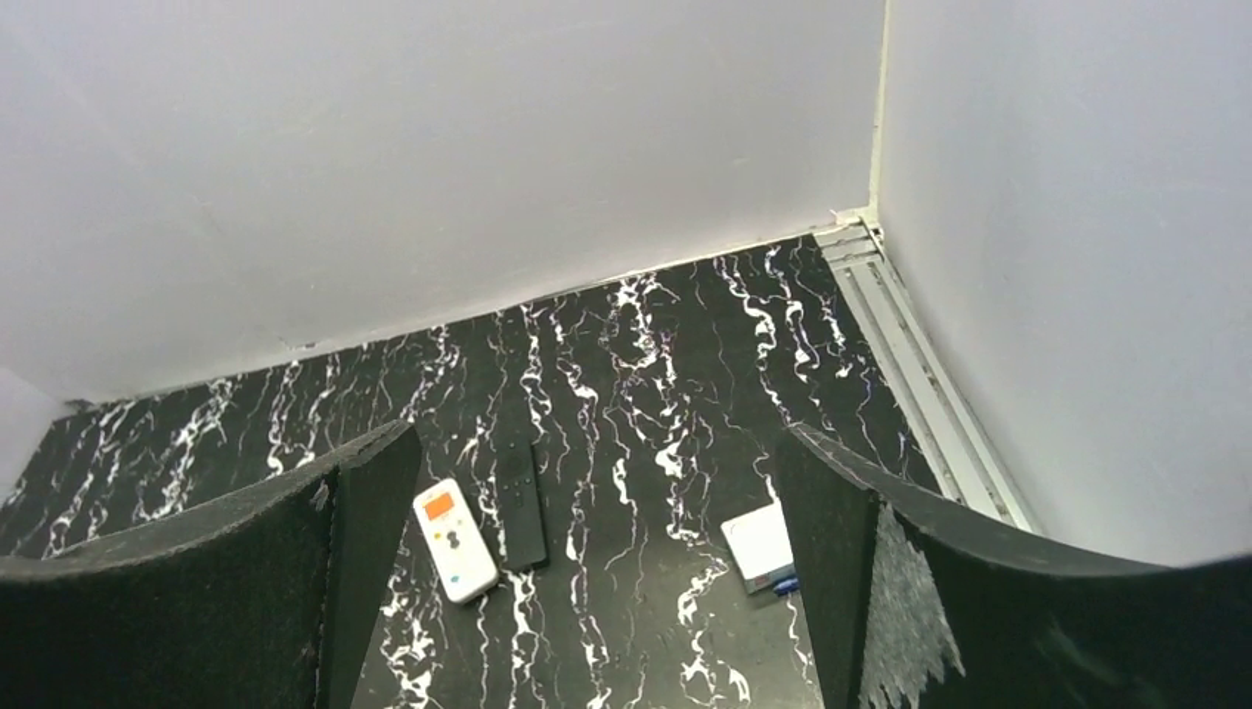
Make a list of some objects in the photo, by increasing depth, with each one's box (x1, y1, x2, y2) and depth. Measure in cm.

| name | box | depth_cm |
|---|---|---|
| white box | [720, 502, 794, 594] | 54.4 |
| white remote control | [413, 479, 499, 604] | 60.3 |
| black remote control | [496, 437, 548, 572] | 65.1 |

